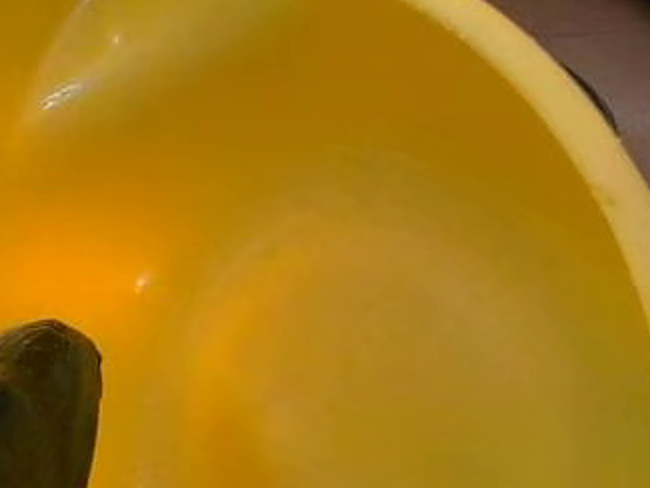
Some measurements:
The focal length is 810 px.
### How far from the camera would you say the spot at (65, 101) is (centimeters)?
12.6 centimeters

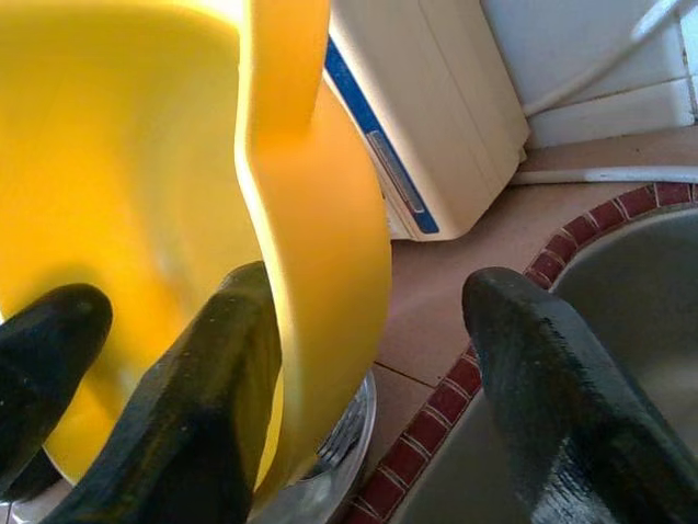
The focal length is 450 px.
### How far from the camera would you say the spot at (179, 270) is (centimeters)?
15.0 centimeters

